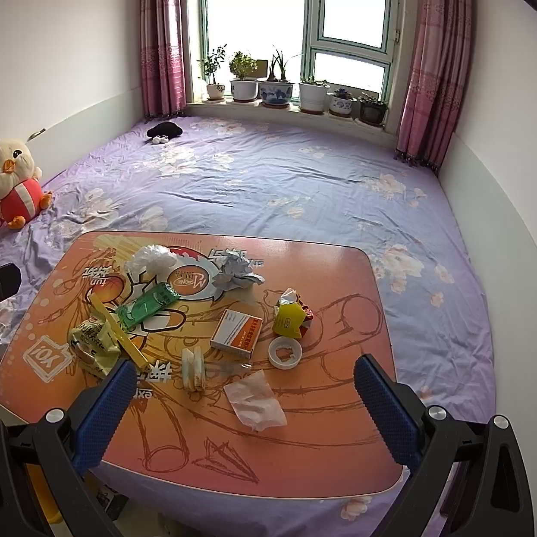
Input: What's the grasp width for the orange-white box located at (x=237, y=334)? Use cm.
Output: 5.1
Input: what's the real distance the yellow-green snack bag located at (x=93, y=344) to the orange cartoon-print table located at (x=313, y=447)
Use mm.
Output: 278
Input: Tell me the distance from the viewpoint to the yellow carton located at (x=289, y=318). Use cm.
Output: 30.8
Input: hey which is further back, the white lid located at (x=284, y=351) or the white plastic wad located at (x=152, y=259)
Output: white plastic wad
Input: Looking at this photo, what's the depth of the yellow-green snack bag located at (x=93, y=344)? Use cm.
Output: 27.9
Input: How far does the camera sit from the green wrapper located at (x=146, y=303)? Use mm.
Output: 350
